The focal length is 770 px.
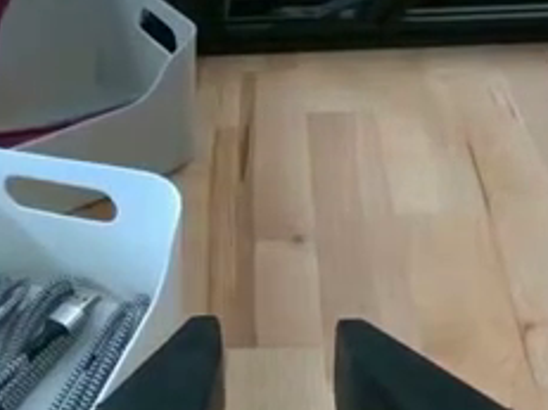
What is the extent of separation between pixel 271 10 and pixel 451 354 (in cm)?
32.6

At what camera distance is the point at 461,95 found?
513mm

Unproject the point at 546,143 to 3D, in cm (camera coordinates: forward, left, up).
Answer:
(47.0, -16.1, 3.6)

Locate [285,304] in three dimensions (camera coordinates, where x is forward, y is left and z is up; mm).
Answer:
(370, -5, -48)

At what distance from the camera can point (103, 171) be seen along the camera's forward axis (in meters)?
0.326

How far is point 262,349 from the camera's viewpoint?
34.9cm

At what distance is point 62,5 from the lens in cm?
49.3

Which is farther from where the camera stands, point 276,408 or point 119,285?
point 119,285

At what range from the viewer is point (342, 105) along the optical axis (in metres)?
0.507

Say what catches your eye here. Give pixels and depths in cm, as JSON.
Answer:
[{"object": "bin", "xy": [69, 84], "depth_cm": 51.9}]

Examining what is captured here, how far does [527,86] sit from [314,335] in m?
0.261

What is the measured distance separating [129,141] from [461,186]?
0.186 m

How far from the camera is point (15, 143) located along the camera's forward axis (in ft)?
1.488

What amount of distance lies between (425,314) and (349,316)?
1.39 inches

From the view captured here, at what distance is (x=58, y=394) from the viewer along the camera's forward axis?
315mm

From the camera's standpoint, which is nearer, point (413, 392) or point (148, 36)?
point (413, 392)

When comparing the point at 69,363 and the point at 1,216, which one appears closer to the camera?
the point at 69,363

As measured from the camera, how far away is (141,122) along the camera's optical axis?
0.415m
